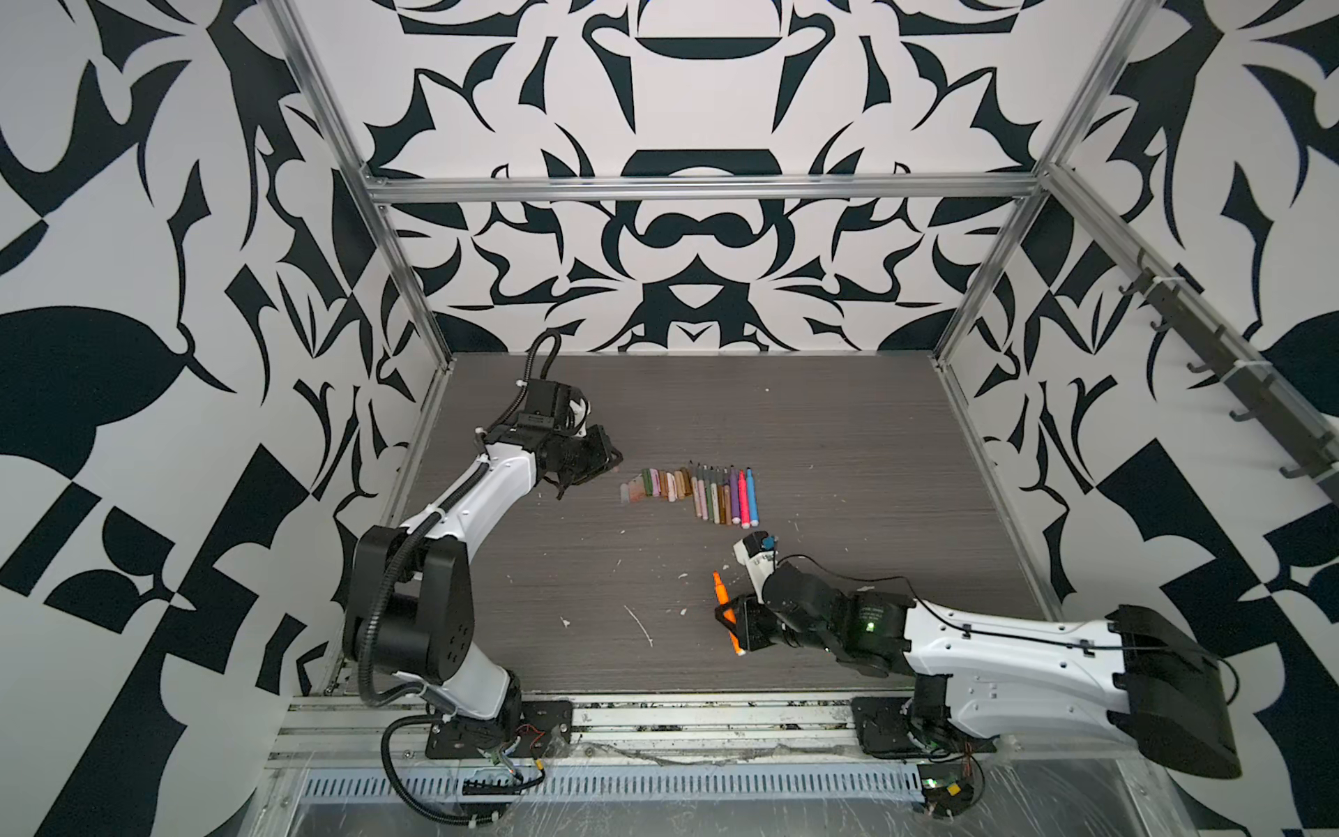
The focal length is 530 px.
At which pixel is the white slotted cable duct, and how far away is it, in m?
(411, 784), 0.713 m
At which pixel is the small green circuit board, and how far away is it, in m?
(948, 798), 0.709 m
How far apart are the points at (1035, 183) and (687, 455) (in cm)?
79.4
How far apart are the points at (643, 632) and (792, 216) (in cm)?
79.8
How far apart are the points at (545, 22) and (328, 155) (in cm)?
42.8
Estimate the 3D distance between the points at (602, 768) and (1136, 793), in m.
0.716
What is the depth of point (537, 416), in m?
0.714
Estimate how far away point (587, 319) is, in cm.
120.3
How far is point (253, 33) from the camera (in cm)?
73.1
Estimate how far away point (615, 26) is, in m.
0.772
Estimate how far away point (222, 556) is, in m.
0.659
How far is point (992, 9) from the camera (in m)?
0.761
